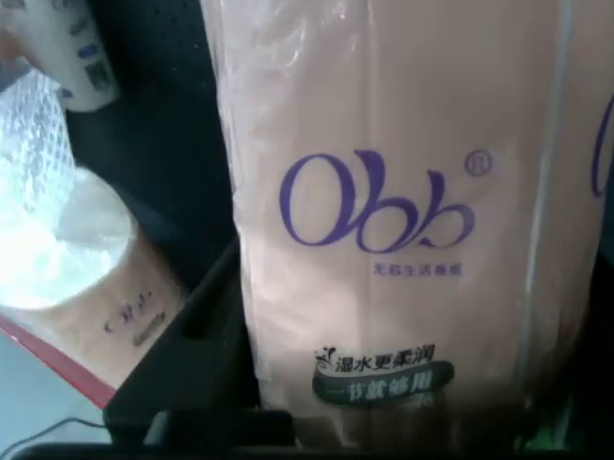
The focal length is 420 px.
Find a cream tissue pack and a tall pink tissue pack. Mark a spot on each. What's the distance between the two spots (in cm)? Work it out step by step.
Cream tissue pack: at (68, 270), depth ~ 17.8 cm
Tall pink tissue pack: at (420, 110), depth ~ 5.8 cm
Gap in the image plane ~ 13.9 cm
Depth gap = 17.8 - 5.8 = 12.0 cm
Straight-line distance = sqrt(gap in the image plane**2 + depth gap**2) = sqrt(13.9**2 + 12.0**2) = 18.4 cm
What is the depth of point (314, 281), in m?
0.068
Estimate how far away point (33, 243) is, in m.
0.176
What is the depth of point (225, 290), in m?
0.090
